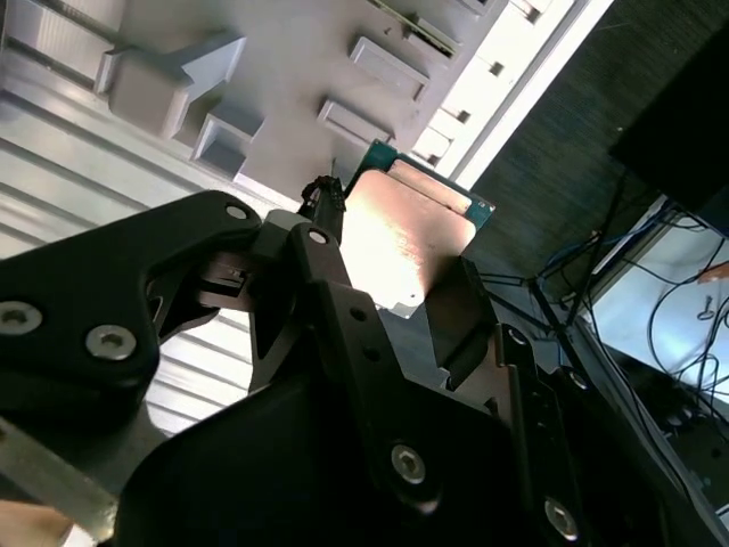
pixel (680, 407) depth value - 166.8 centimetres
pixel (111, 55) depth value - 27.8 centimetres
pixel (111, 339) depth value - 6.6 centimetres
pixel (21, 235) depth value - 39.2 centimetres
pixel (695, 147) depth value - 96.9 centimetres
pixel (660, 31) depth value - 104.1 centimetres
